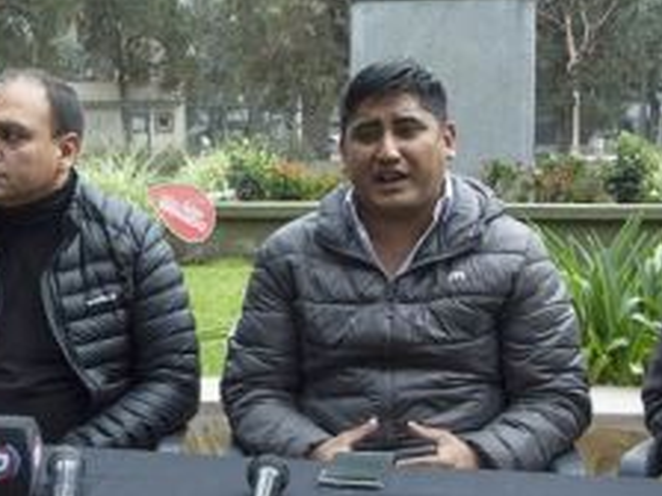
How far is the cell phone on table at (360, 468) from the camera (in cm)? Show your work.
Opposite edges: (318, 471), (390, 470)
True span: about 12.4 cm
Apparent span = sqrt((390 - 318)^2 + (471 - 470)^2) = 72 px
Focal length: about 1210 px
Depth = focal length * true span / apparent span = 1210 * 12.4 / 72 = 208.4 cm
